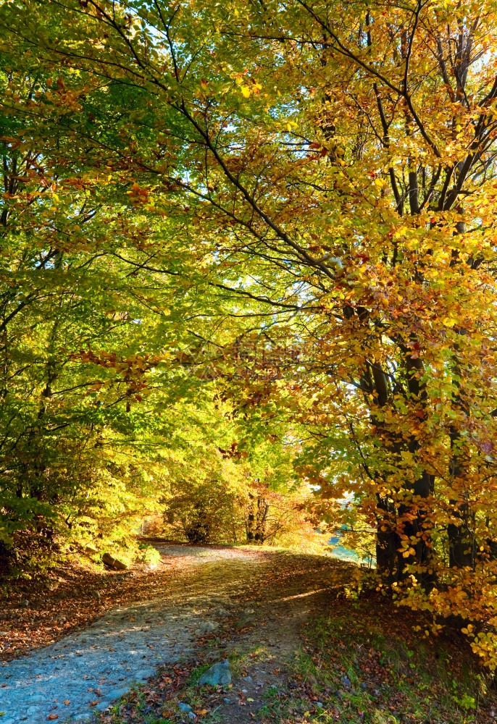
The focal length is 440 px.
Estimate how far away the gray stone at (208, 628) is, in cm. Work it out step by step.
Opposite edges: (195, 632), (218, 623)
Real span ≈ 40.6 cm
Span in the image = √((218 - 195)² + (632 - 623)²) = 25 px
Distance from the camera = focal length · real span / span in the image = 440 · 40.6 / 25 = 714.6 cm
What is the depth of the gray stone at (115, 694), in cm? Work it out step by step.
Opposite edges: (103, 691), (129, 688)
Real span ≈ 30.4 cm
Span in the image = √((129 - 103)² + (691 - 688)²) = 26 px
Distance from the camera = focal length · real span / span in the image = 440 · 30.4 / 26 = 514.5 cm
